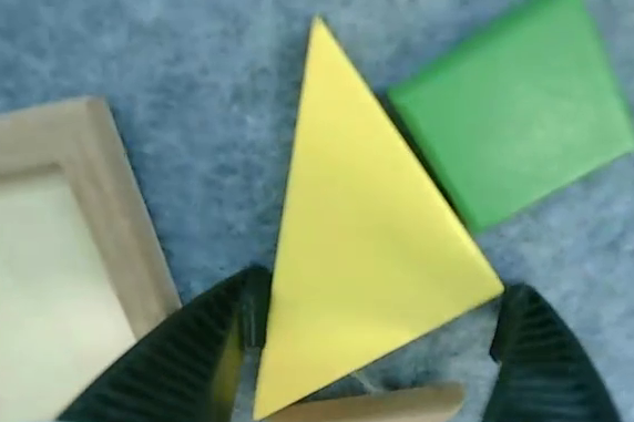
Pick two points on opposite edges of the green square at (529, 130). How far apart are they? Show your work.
Physical span: about 3.4 cm
Edges: (477, 33), (560, 187)
Span in pixels = sqrt((560 - 477)^2 + (187 - 33)^2) = 175 px
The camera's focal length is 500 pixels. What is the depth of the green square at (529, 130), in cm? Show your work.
Distance from the camera = focal length * physical span / span in pixels = 500 * 3.4 / 175 = 9.7 cm
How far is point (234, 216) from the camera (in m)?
0.111
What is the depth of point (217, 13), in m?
0.095
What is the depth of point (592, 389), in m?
0.082
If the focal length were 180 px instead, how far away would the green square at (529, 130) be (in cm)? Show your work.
Distance from the camera = focal length * physical span / span in pixels = 180 * 3.4 / 175 = 3.5 cm
